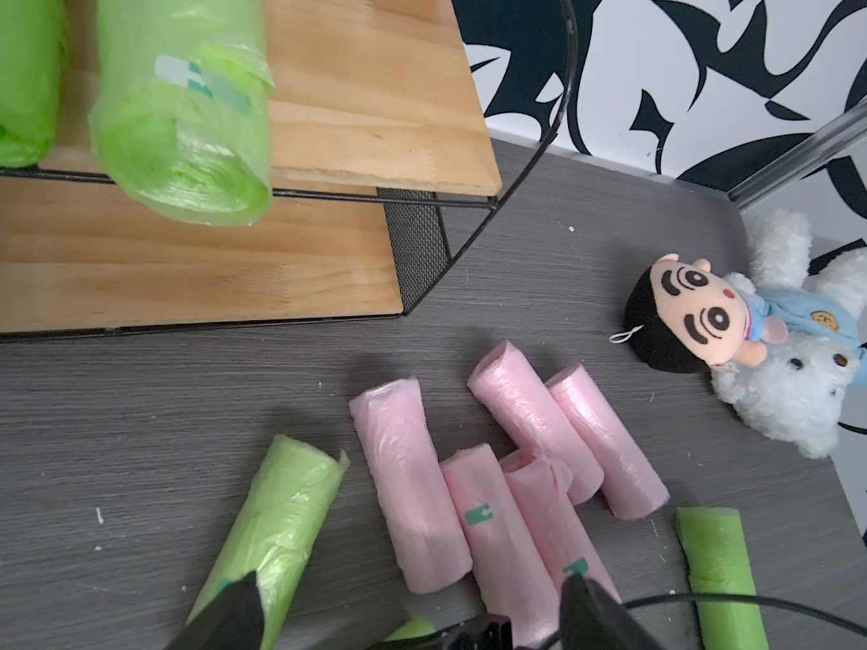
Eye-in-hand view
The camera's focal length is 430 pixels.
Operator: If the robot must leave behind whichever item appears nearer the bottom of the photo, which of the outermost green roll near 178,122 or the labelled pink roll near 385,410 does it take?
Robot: The outermost green roll.
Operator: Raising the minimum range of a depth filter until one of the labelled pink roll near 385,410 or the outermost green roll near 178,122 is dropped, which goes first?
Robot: The outermost green roll.
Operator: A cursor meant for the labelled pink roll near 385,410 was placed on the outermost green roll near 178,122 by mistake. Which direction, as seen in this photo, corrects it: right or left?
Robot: Right.
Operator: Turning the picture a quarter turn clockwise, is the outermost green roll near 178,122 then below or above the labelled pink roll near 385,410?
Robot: Above.
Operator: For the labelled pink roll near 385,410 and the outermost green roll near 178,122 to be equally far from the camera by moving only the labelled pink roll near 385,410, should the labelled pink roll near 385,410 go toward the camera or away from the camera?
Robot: Toward the camera.
